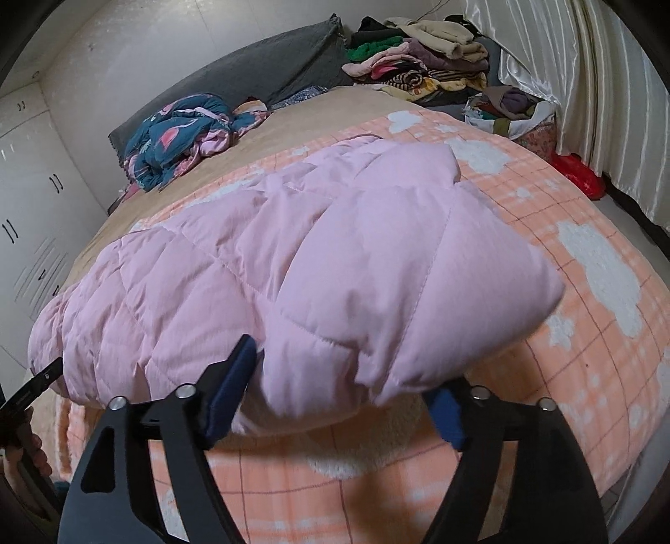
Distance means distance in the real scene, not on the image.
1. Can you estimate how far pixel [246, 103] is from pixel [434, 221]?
about 197.0 centimetres
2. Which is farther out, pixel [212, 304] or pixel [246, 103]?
pixel [246, 103]
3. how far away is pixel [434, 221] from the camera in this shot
about 8.8 centimetres
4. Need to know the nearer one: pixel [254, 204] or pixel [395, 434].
pixel [395, 434]
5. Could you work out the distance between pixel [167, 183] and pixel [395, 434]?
about 127.7 centimetres
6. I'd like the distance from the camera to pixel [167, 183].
about 96.6 centimetres
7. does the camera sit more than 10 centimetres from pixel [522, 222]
yep
